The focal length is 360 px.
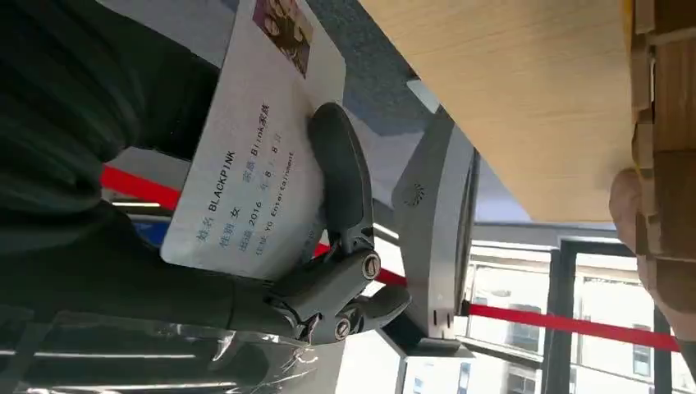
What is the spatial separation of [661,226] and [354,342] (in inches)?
123.00

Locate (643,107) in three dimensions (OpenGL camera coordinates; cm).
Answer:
(9.1, 2.8, -10.8)

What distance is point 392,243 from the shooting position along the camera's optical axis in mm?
3436

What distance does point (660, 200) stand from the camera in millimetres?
157

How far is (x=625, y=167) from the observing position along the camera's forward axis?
0.322 metres

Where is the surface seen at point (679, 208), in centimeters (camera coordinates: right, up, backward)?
(14.3, -0.4, -15.2)

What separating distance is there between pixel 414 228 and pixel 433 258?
12.7 centimetres

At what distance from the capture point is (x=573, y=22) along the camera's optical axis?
189 mm

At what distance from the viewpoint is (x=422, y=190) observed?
4.279 ft

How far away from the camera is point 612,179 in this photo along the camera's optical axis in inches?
13.79

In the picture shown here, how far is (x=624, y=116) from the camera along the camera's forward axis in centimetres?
25.4

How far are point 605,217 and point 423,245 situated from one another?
780 mm

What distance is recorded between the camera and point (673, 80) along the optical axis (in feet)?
0.460

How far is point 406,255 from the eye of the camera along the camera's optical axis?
1244mm

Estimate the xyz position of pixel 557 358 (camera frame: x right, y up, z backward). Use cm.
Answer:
(168.8, -128.2, -284.0)
